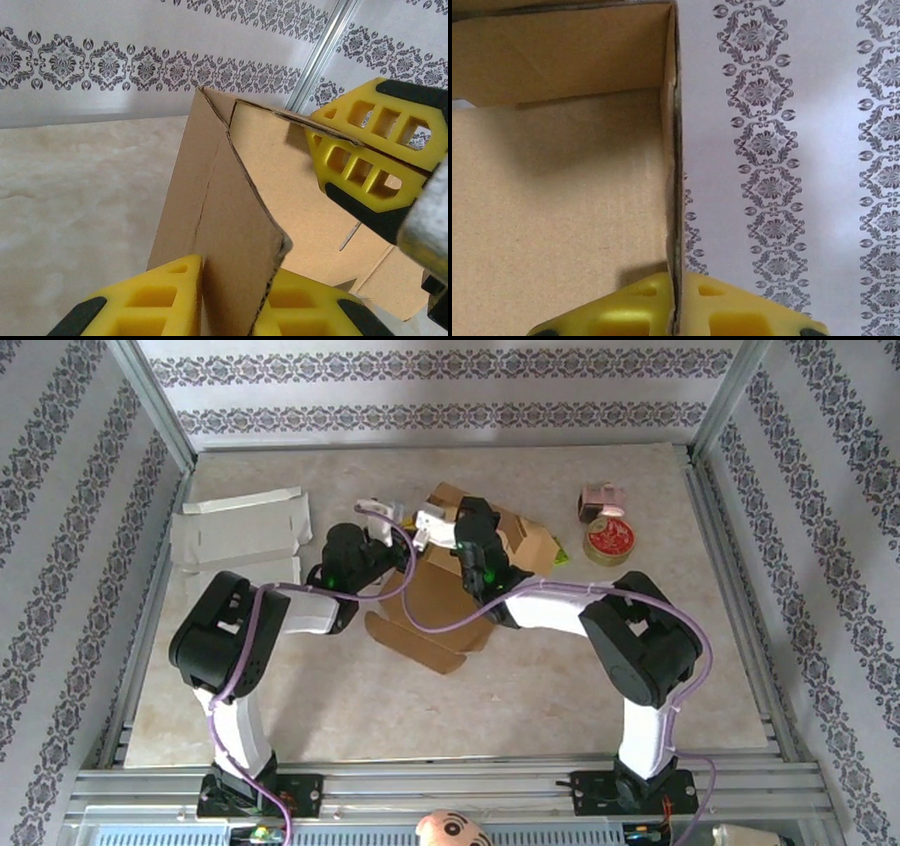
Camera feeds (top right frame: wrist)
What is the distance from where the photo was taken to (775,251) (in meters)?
0.477

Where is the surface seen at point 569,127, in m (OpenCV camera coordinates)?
(-0.034, -0.013, 0.115)

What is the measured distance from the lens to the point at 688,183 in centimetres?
45.3

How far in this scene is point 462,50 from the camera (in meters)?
0.080

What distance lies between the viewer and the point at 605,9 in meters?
0.071

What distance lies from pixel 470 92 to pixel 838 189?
409mm

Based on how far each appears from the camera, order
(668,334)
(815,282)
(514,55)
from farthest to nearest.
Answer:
(815,282) → (514,55) → (668,334)

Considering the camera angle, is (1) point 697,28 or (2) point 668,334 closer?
(2) point 668,334

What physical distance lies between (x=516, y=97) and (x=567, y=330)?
73mm

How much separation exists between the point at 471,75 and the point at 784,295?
0.501m

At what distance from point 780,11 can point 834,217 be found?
0.815 feet

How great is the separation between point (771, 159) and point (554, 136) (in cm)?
34.1

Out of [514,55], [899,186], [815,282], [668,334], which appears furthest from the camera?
[815,282]

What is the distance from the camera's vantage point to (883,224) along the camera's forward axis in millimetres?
434

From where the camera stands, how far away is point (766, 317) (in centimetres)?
7.0

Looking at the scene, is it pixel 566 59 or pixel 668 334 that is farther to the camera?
pixel 566 59

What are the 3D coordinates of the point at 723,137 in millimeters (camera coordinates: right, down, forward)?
(55, -35, 419)

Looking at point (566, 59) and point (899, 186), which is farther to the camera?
point (899, 186)

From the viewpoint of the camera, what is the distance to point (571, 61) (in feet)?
0.297

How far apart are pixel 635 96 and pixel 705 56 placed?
290mm

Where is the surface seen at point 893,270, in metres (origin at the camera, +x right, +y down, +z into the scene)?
(0.274, 0.128, 0.459)

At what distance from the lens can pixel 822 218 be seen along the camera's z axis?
0.445 metres

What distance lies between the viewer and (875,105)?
0.375 m
